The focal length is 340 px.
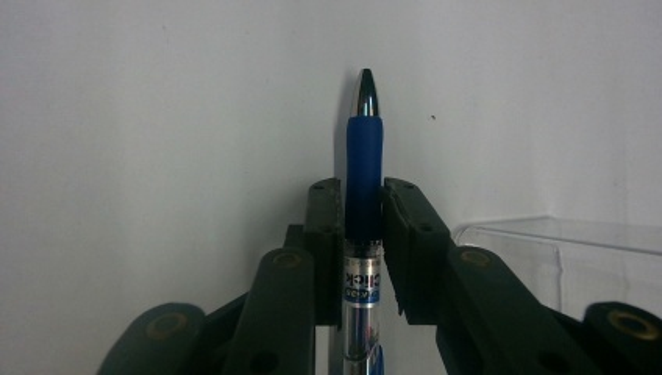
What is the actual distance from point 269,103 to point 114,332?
75 millimetres

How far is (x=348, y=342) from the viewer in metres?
0.09

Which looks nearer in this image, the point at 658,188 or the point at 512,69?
the point at 512,69

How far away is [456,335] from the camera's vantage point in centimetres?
6.1

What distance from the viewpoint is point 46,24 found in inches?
3.28

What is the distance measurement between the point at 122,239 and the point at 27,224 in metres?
0.02

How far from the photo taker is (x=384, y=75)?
0.12 meters

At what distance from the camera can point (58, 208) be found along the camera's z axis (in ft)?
0.27

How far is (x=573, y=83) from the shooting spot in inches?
5.94

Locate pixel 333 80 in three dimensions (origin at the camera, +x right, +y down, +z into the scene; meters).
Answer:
(0.001, -0.035, 0.110)

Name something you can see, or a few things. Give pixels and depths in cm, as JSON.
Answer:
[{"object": "blue pen", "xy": [363, 141], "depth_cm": 8.8}]

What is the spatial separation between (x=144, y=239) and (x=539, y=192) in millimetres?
148

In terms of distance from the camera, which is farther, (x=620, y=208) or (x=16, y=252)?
(x=620, y=208)

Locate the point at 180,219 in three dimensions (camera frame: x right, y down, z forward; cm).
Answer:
(-4.1, 0.9, 9.3)

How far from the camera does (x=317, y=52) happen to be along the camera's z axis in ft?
0.36

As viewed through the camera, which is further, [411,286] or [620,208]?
[620,208]

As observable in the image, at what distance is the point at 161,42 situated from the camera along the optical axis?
93mm

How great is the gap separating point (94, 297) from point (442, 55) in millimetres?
134
